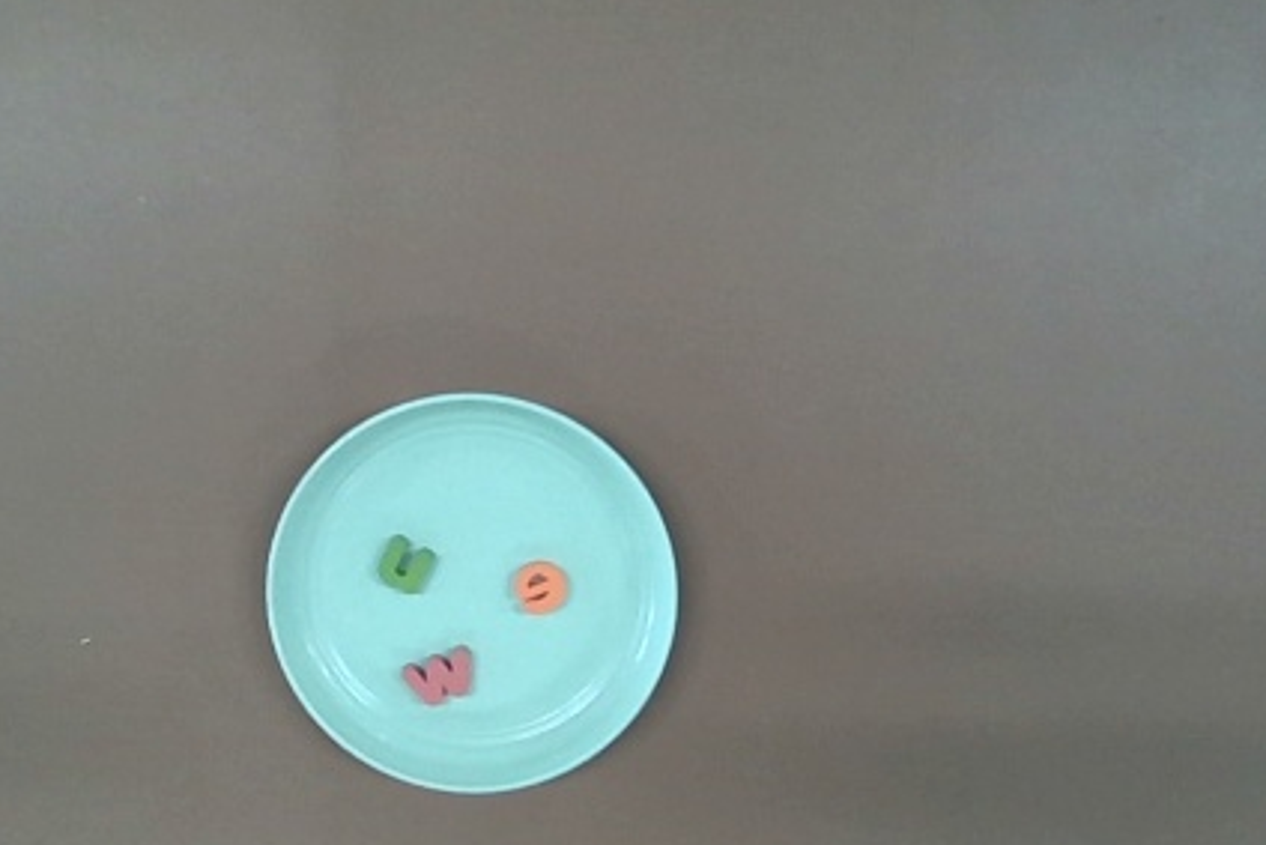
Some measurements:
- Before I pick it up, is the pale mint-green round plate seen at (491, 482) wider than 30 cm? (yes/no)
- no
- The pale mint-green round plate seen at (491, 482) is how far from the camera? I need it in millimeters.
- Maybe 564 mm.
